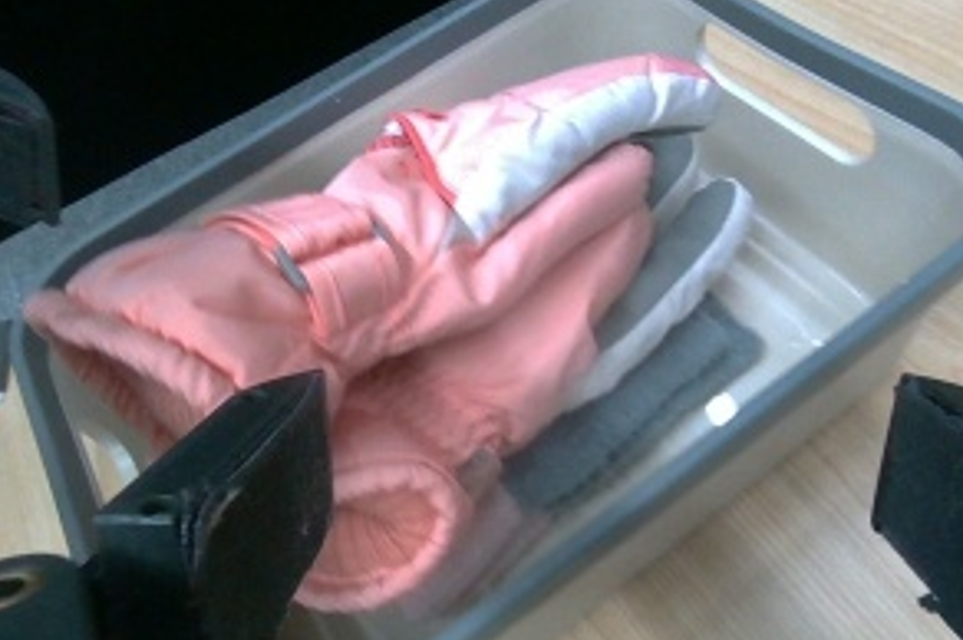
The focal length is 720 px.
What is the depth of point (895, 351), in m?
0.224
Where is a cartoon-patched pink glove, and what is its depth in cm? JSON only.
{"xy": [328, 278], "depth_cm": 15.6}
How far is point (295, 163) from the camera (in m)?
0.269
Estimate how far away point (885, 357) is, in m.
0.224
